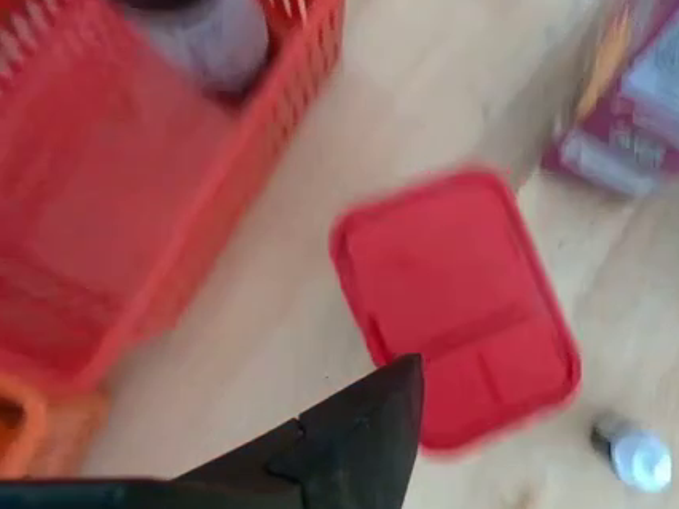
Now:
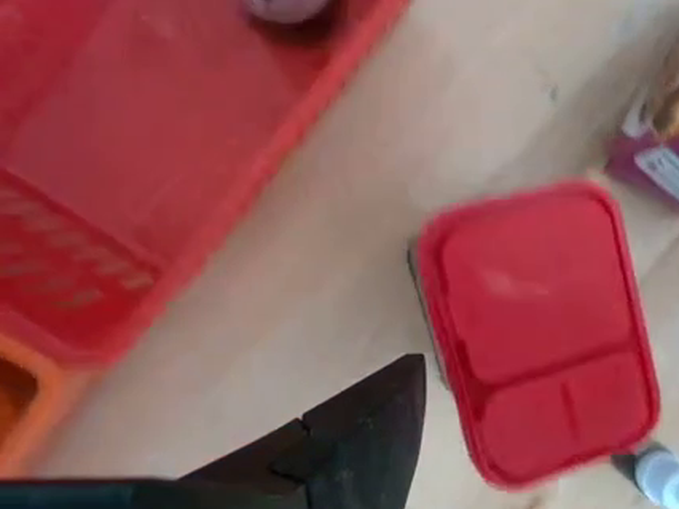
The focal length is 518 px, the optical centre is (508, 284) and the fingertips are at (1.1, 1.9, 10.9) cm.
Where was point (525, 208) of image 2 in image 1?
[418, 197]
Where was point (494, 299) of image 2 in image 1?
[400, 276]
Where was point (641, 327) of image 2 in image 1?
[549, 289]
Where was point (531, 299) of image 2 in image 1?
[433, 272]
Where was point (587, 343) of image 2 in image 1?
[491, 306]
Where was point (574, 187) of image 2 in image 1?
[466, 175]
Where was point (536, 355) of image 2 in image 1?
[447, 323]
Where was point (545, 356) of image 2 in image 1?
[452, 321]
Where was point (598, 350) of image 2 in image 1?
[507, 313]
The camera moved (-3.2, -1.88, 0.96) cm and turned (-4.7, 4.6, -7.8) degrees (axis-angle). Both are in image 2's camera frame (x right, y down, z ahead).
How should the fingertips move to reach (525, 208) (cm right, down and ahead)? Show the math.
Match in image 1: (418, 197)
Lens distortion: small
Without the rotation = (418, 197) rotated by (4.7, -4.6, 7.8) degrees = (389, 136)
Disparity in x = 389 − 525 = -136 px
Pixels from centre = 389 − 508 = -119 px
Depth = (focal length × move right − pixels from centre × move ahead) ÷ disparity = (518 × (-3.2) − (-119) × 0.96) ÷ (-136) = (-1657.6 − (-114.24)) ÷ (-136) = -1543.36 ÷ (-136) = 11.3 cm
Right of the camera = (x − centre x) × depth ÷ focal length = (525 − 508) × 11.3 ÷ 518 = 0.4 cm
Down from the camera = (y − centre y) × depth ÷ focal length = (208 − 284) × 11.3 ÷ 518 = -1.7 cm
Offset = (right, down, depth) − fingertips = (0.4, -1.7, 11.3) − (1.1, 1.9, 10.9) = (-0.7, -3.6, 0.4) cm
If I closed now, would that point be between the fingertips? no
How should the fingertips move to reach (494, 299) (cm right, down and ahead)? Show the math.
Match in image 1: (400, 276)
Lens distortion: small
Without the rotation = (400, 276) rotated by (4.7, -4.6, 7.8) degrees = (360, 215)
Disparity in x = 360 − 494 = -134 px
Pixels from centre = 360 − 508 = -148 px
Depth = (focal length × move right − pixels from centre × move ahead) ÷ disparity = (518 × (-3.2) − (-148) × 0.96) ÷ (-134) = (-1657.6 − (-142.08)) ÷ (-134) = -1515.52 ÷ (-134) = 11.3 cm
Right of the camera = (x − centre x) × depth ÷ focal length = (494 − 508) × 11.3 ÷ 518 = -0.3 cm
Down from the camera = (y − centre y) × depth ÷ focal length = (299 − 284) × 11.3 ÷ 518 = 0.3 cm
Offset = (right, down, depth) − fingertips = (-0.3, 0.3, 11.3) − (1.1, 1.9, 10.9) = (-1.4, -1.6, 0.4) cm
If I closed now, would that point be between the fingertips? maybe
